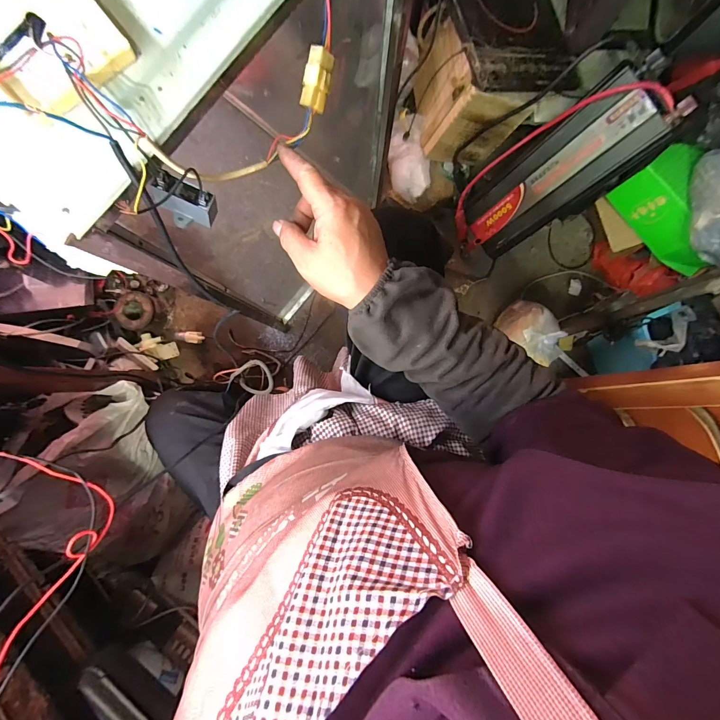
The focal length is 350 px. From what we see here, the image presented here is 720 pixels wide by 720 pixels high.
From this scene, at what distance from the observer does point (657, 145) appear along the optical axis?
77.9 cm

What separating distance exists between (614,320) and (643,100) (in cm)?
48.3

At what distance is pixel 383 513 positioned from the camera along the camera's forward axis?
0.720ft

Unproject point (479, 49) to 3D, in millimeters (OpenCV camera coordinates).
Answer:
(241, -623, 710)

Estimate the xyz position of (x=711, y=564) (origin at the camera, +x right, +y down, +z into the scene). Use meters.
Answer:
(0.141, 0.082, 0.141)

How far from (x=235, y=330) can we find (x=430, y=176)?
0.740 metres

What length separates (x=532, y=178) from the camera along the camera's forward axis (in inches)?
34.03

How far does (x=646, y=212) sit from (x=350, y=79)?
0.831 meters

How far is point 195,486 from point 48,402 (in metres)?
0.494

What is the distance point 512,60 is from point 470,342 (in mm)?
753

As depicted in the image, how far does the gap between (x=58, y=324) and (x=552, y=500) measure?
1.187 meters

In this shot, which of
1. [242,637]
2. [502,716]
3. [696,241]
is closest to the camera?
[502,716]

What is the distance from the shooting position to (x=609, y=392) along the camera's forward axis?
1.301ft

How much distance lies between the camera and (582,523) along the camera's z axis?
17.3 cm

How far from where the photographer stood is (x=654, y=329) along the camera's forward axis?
2.852 ft

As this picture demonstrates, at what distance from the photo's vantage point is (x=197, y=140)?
1.062 m

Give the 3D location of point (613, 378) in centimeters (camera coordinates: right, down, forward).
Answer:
(30.2, 2.2, 42.0)

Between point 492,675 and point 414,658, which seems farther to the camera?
point 414,658

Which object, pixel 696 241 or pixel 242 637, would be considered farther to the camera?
pixel 696 241

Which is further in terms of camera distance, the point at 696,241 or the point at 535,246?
the point at 535,246

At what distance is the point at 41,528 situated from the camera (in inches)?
28.43

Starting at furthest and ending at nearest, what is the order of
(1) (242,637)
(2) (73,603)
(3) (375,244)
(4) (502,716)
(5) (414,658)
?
(2) (73,603) > (3) (375,244) > (1) (242,637) > (5) (414,658) > (4) (502,716)

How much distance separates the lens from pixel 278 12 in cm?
27.7
